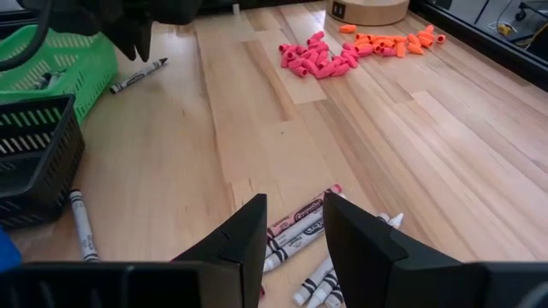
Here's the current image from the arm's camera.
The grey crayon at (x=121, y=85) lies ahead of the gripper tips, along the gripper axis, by 0.258 m.
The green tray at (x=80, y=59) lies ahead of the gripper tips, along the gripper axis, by 0.212 m.
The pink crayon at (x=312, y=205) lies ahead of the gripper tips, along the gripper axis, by 0.096 m.
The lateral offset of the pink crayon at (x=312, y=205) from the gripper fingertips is 0.022 m right.
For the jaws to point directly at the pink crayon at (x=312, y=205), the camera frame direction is down.
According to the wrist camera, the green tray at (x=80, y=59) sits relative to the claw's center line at 0.048 m up.
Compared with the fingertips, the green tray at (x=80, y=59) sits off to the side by 0.213 m left.
